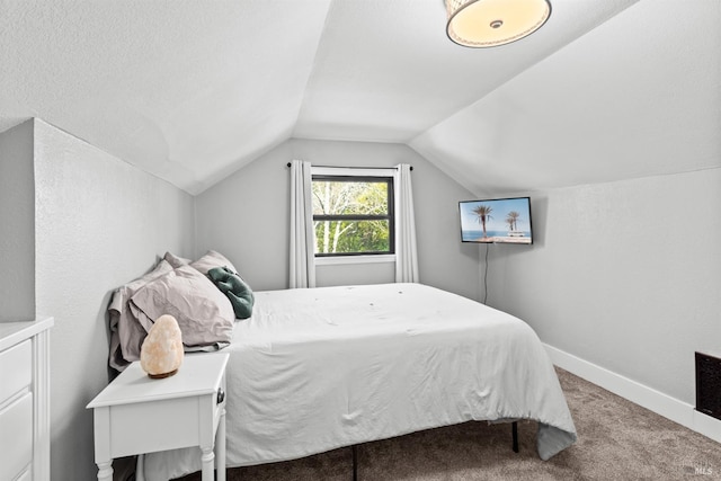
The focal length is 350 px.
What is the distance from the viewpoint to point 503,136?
3033mm

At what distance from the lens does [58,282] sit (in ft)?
3.77

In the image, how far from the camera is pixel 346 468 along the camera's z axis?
1.89 meters

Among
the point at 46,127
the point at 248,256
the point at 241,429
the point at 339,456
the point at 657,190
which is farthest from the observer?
the point at 248,256

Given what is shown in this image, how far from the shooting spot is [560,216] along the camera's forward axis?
3.24m

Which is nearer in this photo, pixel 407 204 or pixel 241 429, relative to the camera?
pixel 241 429

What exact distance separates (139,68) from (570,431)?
2.50 metres

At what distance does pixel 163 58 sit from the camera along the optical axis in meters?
1.17

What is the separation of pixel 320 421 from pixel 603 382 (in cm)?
242

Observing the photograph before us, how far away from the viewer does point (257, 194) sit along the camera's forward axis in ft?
12.5

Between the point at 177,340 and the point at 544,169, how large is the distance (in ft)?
10.1

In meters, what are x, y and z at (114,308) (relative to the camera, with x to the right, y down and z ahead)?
(-1.05, 0.29, 1.50)

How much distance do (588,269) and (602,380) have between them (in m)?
0.88

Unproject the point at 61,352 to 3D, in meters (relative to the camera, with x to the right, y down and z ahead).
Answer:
(-1.00, 0.37, 1.17)

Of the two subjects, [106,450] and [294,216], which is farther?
[294,216]

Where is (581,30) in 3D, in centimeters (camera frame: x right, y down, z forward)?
(117, -110, 186)

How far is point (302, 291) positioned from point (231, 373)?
5.62 ft

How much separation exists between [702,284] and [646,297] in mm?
364

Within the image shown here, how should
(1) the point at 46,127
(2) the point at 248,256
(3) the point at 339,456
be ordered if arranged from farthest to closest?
(2) the point at 248,256 > (3) the point at 339,456 > (1) the point at 46,127

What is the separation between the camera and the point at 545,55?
2.13 meters

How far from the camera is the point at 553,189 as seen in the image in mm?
3299

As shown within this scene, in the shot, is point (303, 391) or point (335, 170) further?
point (335, 170)

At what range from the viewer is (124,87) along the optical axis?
3.80 feet
